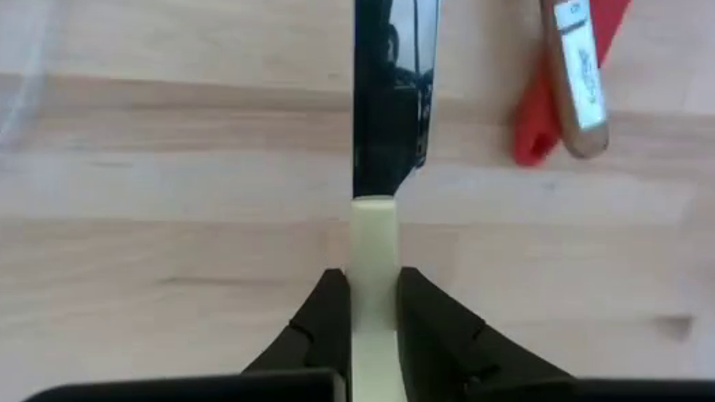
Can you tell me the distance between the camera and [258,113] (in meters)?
0.151

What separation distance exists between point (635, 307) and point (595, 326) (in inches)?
0.79

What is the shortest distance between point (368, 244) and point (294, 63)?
0.078 meters

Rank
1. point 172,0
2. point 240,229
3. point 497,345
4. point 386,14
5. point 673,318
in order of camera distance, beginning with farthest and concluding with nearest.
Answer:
point 673,318, point 240,229, point 172,0, point 386,14, point 497,345

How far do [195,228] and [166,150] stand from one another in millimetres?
31

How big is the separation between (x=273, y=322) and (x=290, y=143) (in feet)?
0.250

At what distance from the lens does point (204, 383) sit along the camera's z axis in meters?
0.035

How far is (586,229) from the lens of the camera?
7.54 inches

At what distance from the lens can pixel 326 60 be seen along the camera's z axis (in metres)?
0.149

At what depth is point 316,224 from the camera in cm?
16.9

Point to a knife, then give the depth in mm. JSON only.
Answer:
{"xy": [391, 76], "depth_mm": 99}

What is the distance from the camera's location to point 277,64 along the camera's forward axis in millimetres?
146

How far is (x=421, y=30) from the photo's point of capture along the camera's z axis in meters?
0.099

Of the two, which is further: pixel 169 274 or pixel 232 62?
pixel 169 274

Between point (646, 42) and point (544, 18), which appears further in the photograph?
point (646, 42)

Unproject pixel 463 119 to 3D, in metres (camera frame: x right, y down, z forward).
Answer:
(0.038, -0.030, 0.164)

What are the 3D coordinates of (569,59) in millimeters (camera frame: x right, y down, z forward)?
(67, -45, 143)

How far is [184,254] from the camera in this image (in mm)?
164
